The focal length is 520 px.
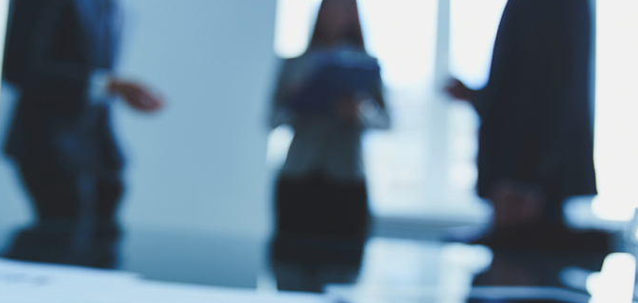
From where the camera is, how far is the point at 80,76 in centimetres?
117

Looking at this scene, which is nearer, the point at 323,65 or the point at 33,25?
the point at 33,25

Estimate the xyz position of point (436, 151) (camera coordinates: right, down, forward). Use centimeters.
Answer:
(59, 0, 281)

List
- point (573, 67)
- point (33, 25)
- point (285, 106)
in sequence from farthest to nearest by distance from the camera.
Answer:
1. point (285, 106)
2. point (573, 67)
3. point (33, 25)

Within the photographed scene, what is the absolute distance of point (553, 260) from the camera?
0.79 metres

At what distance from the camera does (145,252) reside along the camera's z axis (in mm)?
606

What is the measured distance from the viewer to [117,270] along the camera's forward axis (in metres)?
0.46

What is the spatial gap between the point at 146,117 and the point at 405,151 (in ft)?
4.52

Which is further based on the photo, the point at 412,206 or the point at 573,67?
the point at 412,206

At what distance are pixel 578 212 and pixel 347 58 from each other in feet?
5.79

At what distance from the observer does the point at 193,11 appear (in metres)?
2.67

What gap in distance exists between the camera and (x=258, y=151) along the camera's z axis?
2620 millimetres

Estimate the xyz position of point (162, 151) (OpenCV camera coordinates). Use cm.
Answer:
(-82, 0, 263)

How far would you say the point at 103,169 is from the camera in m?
1.23

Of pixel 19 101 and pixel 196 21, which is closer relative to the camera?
pixel 19 101

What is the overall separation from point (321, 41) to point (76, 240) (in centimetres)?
125

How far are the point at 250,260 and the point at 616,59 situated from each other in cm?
278

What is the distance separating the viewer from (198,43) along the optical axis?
105 inches

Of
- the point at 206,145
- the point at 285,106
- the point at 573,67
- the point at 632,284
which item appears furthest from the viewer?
the point at 206,145

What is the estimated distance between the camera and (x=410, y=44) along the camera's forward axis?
286cm

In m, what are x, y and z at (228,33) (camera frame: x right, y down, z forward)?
(-0.48, -0.61, 2.66)

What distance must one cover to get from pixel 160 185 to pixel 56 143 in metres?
1.50

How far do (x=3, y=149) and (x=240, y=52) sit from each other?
1.63 m
